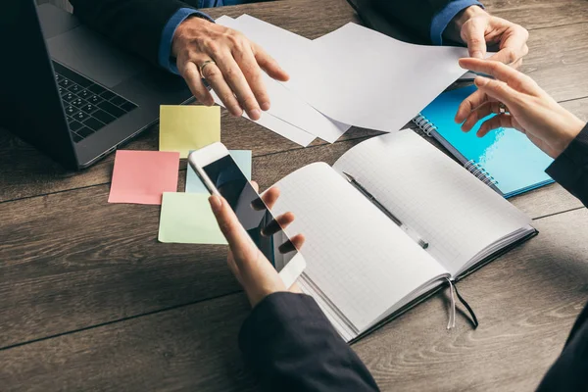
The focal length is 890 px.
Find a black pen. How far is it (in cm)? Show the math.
Location: (386, 212)
Edges: (343, 172), (427, 247)
Size in pixels = sqrt((427 - 343)^2 + (247 - 172)^2) = 113 px
Physical size: about 11.1 cm
Depth = focal length * physical size / size in pixels = 890 * 11.1 / 113 = 87.4 cm
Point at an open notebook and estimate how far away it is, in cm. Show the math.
Location: (375, 243)
Edges: (303, 249), (513, 206)
Size in pixels = sqrt((513 - 303)^2 + (249 - 206)^2) = 214 px
Physical size: about 21.2 cm
Depth = focal length * physical size / size in pixels = 890 * 21.2 / 214 = 88.2 cm
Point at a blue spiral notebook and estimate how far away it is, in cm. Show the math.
Location: (488, 150)
Edges: (425, 108), (545, 184)
Size in pixels = sqrt((545 - 425)^2 + (184 - 108)^2) = 142 px
Physical size: about 15.8 cm
Depth = focal length * physical size / size in pixels = 890 * 15.8 / 142 = 99.0 cm
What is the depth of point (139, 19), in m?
1.038
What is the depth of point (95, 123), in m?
0.958
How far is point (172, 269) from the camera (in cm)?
84.6
